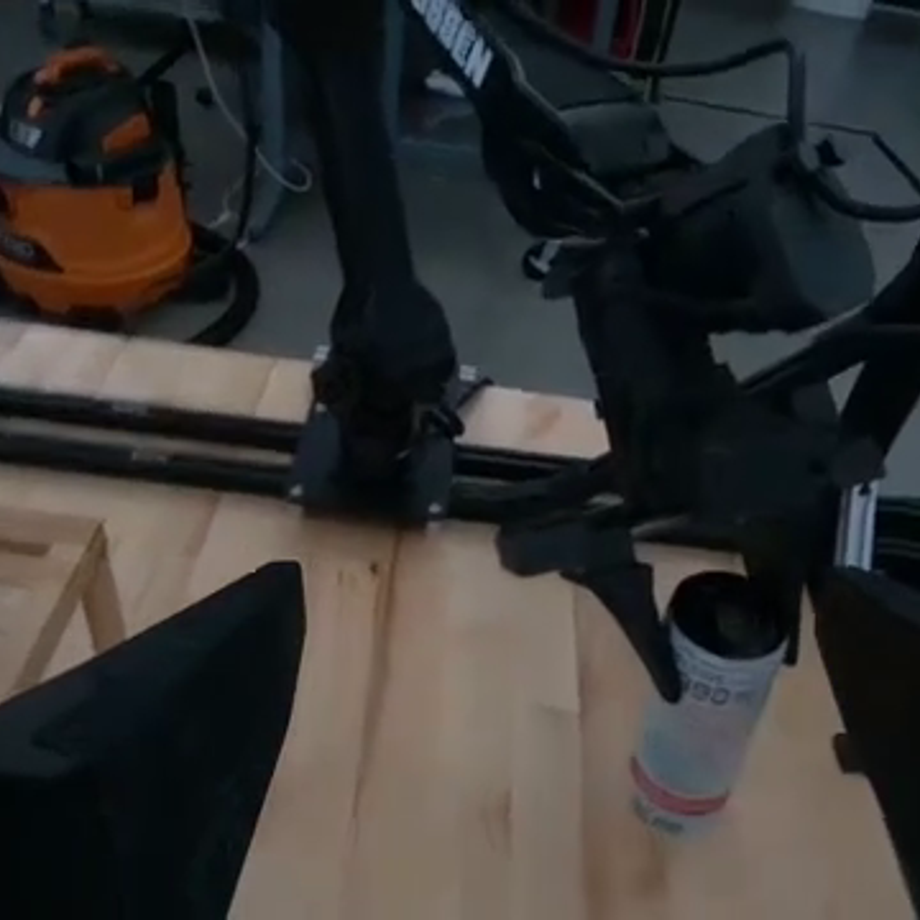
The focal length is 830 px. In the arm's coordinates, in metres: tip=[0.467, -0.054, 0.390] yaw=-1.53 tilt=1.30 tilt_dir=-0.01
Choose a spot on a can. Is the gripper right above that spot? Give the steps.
Can: at (724, 635)
Spot straight below the gripper: below the image
Offset right in the image: about 0.122 m
Offset up in the image: about 0.189 m
Image right, in the arm's axes = (cos(yaw), sin(yaw)) = (cos(-1.53), sin(-1.53)) = (0.041, -0.999)
Image up, in the arm's axes = (-sin(yaw), cos(yaw)) = (0.999, 0.041)
Move = offset right * image right + offset up * image up = 0.122 * (0.041, -0.999) + 0.189 * (0.999, 0.041) = (0.194, -0.114) m
Goal = tip + move = (0.467, -0.054) + (0.194, -0.114) = (0.661, -0.168) m
Length of the move = sqrt(0.194^2 + (-0.114)^2) = 0.225 m
Lined up (within 0.02 m)? 0.225 >= 0.02, so no
